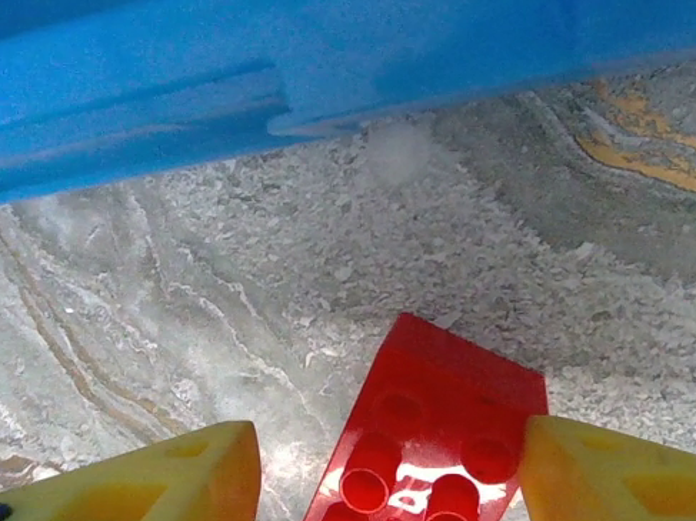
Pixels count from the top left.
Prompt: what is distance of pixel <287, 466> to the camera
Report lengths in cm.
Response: approx. 13.0cm

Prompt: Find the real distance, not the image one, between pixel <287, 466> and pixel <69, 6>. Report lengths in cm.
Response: approx. 10.8cm

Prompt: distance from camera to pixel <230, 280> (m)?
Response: approx. 0.123m

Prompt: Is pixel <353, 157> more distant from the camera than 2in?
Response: yes

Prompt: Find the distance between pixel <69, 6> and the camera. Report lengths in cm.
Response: approx. 11.3cm

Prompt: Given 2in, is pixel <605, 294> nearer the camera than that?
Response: no

